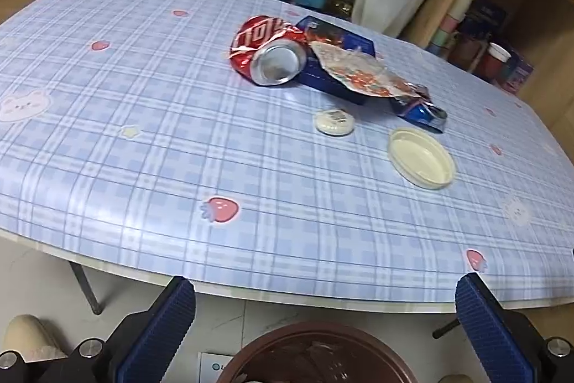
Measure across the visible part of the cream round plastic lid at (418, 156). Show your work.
True size ≈ 9.3 cm
Opposite edges: (391, 133), (449, 183)
Apparent size = √((449 − 391)² + (183 − 133)²) = 77 px
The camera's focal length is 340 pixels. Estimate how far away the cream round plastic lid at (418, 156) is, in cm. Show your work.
Depth = focal length × true size ÷ apparent size = 340 × 9.3 ÷ 77 = 41.1 cm
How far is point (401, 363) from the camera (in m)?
0.376
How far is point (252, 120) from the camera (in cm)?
34.2
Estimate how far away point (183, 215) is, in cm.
24.0
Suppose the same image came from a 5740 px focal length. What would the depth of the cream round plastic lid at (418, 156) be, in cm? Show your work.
Depth = focal length × true size ÷ apparent size = 5740 × 9.3 ÷ 77 = 693.3 cm
